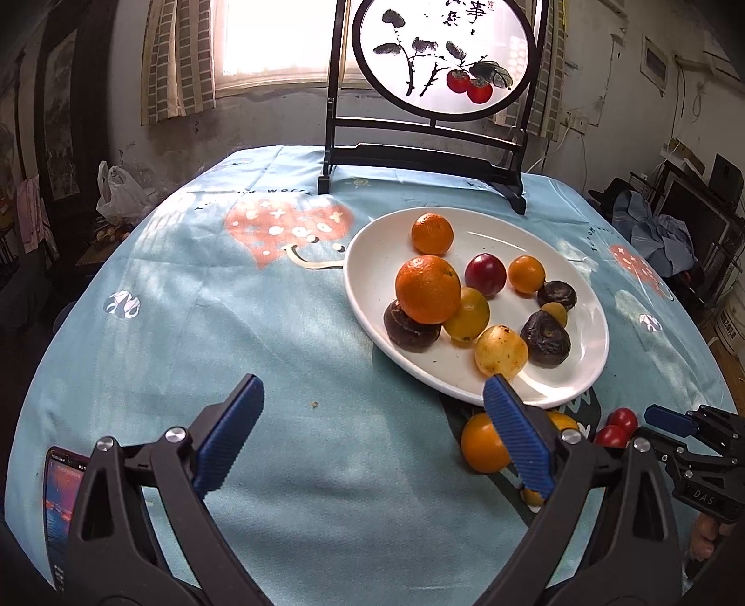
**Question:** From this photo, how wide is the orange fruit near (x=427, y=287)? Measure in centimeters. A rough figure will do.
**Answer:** 4 cm.

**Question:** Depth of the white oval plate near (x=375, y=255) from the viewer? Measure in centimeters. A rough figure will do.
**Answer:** 27 cm.

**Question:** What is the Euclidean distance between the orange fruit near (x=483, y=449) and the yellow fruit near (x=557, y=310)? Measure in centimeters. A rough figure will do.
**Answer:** 15 cm.

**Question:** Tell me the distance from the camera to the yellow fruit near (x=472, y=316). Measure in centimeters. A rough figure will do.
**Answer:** 20 cm.

